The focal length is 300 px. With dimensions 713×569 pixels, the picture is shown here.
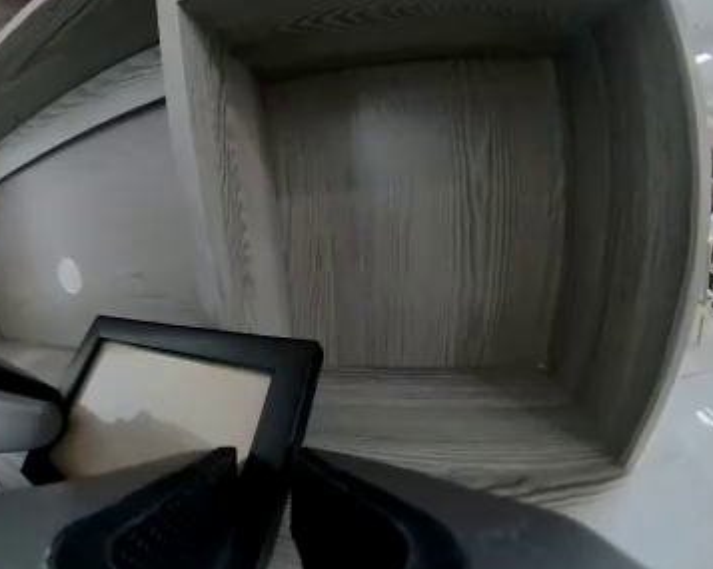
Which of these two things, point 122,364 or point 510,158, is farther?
point 510,158

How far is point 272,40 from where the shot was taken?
0.16 m

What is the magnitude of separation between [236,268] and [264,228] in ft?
0.21

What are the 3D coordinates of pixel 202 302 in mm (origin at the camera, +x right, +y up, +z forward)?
(-77, -9, 138)

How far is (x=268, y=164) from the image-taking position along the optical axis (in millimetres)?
233

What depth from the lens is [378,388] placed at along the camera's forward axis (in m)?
0.26

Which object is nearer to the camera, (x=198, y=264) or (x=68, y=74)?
(x=198, y=264)

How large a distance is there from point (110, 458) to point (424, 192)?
0.900ft

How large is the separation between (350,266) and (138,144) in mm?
247

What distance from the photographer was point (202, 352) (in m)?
0.11

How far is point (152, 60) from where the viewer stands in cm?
19.9

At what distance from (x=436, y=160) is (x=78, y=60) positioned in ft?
1.09

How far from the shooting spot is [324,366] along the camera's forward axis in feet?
0.97

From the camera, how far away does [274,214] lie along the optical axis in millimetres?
242

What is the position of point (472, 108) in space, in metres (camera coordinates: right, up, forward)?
(0.098, 0.137, 0.230)

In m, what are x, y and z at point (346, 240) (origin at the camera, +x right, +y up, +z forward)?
(-0.008, 0.038, 0.264)

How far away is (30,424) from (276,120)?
0.895 feet

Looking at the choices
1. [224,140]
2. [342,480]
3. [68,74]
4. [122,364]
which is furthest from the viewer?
[68,74]

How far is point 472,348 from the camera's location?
285mm

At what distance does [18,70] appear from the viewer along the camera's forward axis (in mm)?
126

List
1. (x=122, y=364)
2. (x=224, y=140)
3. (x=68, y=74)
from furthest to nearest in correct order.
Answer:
(x=68, y=74) → (x=224, y=140) → (x=122, y=364)

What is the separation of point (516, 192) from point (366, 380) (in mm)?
204

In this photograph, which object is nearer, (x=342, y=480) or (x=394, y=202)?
(x=342, y=480)
